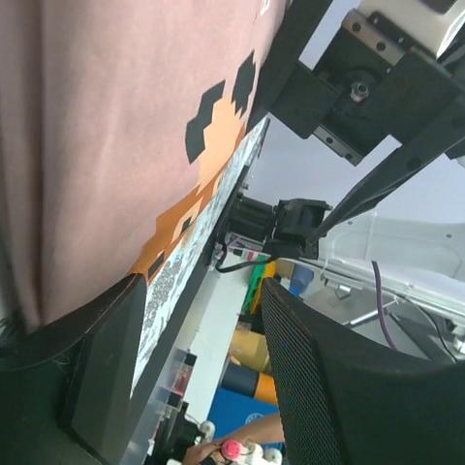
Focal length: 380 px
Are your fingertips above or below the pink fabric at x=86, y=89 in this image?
below

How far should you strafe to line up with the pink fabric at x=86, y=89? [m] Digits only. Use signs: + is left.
0.020

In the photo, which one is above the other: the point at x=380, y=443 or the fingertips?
the fingertips

